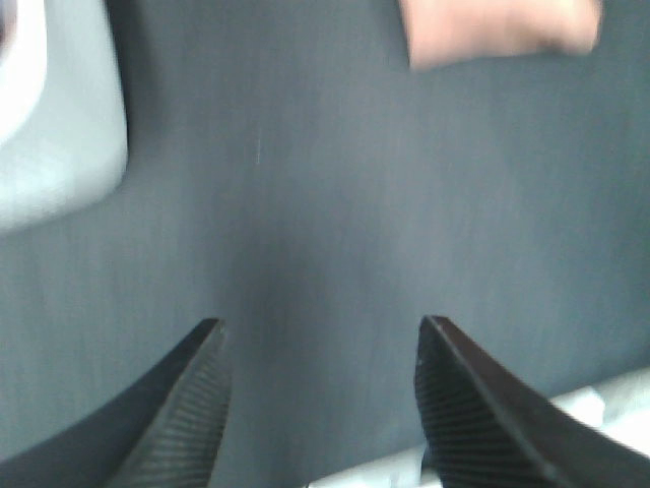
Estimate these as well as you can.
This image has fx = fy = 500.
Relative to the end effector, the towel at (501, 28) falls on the right.
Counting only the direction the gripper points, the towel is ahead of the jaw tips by 0.383m.
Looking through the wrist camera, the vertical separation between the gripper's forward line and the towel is 0.073m up.
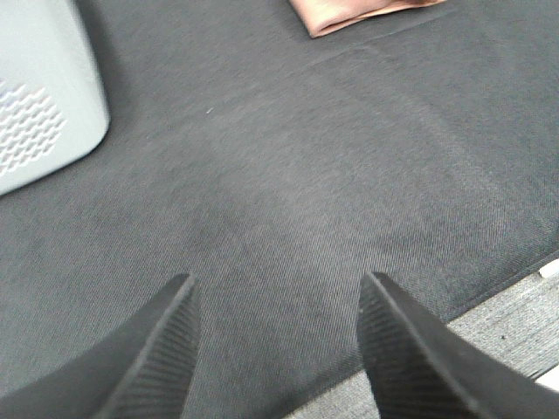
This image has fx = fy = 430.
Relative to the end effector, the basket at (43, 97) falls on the left.
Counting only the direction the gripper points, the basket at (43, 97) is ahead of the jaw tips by 0.246m.
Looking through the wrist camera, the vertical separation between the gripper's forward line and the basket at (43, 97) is 0.020m up.
